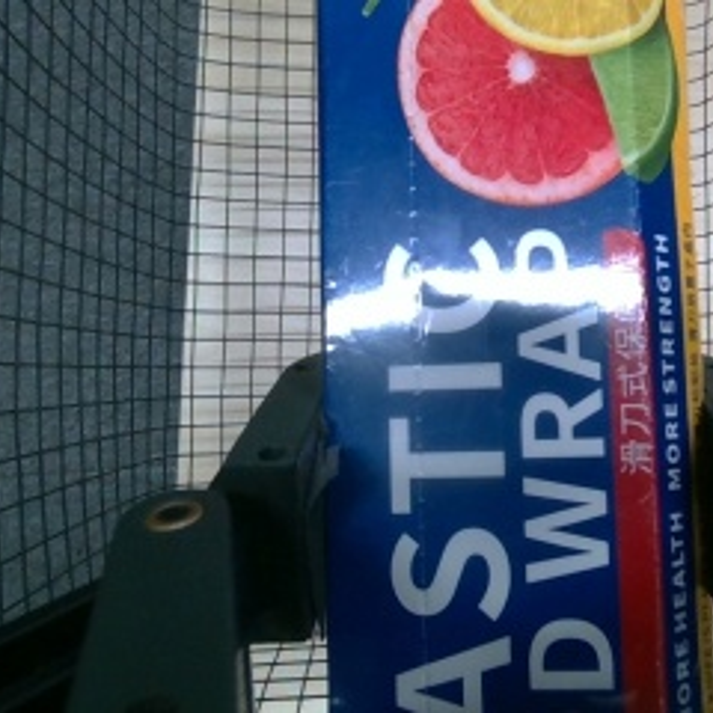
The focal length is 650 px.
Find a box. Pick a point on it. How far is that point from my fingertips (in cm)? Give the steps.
Where the fingertips would meet: pixel (497, 399), depth ≈ 11.4 cm
Box: pixel (512, 447), depth ≈ 8.0 cm
Ahead = object depth − fingertip depth = 8.0 − 11.4 = -3.4 cm
Right of the fingertips ≈ -0.1 cm
Down from the fingertips ≈ 0.4 cm
Total distance = √(ahead² + right² + down²) = √((-3.4)² + (-0.1)² + 0.4²) = 3.4 cm
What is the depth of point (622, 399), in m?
0.08
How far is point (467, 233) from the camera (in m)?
0.08
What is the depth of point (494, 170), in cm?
8.4
